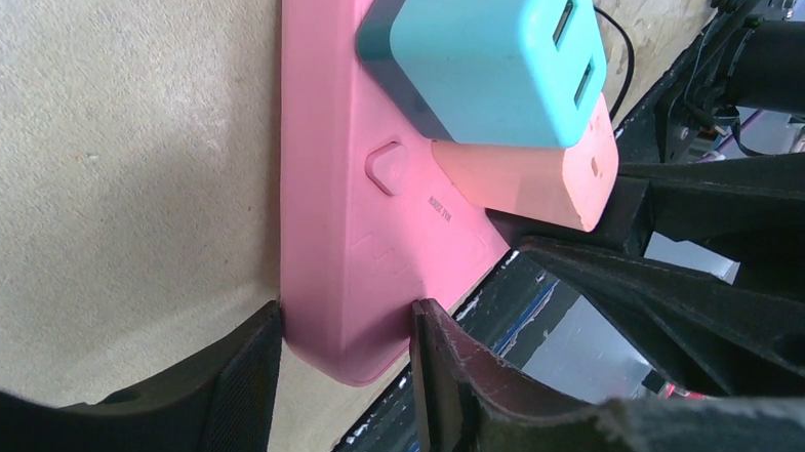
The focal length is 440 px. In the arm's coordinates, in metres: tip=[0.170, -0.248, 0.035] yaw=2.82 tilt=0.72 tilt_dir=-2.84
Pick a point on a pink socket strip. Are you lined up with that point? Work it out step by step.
Pink socket strip: pixel (547, 185)
Spot straight below the gripper: (353, 304)
Gap right in the image ≈ 0.035 m
Gap up in the image ≈ 0.047 m
Image right, in the arm's axes = (cos(yaw), sin(yaw)) = (cos(2.82), sin(2.82)) = (-0.949, 0.316)
Image up, in the arm's axes = (-sin(yaw), cos(yaw)) = (-0.316, -0.949)
Move = gap right * image right + gap up * image up = 0.035 * (-0.949, 0.316) + 0.047 * (-0.316, -0.949) = (-0.048, -0.034) m
Goal = tip + move = (0.170, -0.248) + (-0.048, -0.034) = (0.122, -0.282) m
Distance to move = sqrt((-0.048)^2 + (-0.034)^2) = 0.059 m
Lined up (within 0.02 m)? 0.059 >= 0.02, so no
